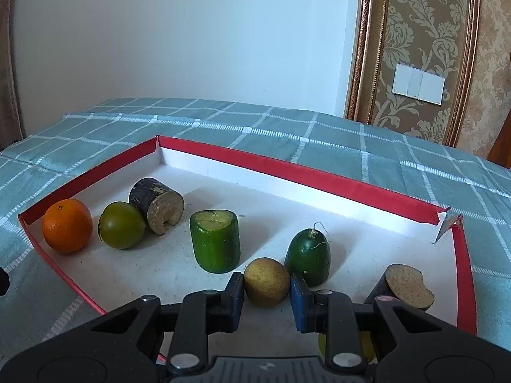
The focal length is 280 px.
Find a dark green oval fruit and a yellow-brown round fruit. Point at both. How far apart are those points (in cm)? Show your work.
Dark green oval fruit: at (308, 257), depth: about 16.0 cm
Yellow-brown round fruit: at (266, 281), depth: about 13.2 cm
Gap across the image: about 2.6 cm
Depth gap = 16.0 - 13.2 = 2.8 cm
Total distance = sqrt(gap across the image^2 + depth gap^2) = sqrt(2.6^2 + 2.8^2) = 3.8 cm
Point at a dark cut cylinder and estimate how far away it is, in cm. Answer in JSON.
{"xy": [156, 204], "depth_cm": 18.8}
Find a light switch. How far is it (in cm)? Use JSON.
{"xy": [416, 84], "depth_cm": 63.8}
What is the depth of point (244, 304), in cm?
16.0
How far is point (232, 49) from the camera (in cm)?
68.5
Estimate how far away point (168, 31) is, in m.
0.65
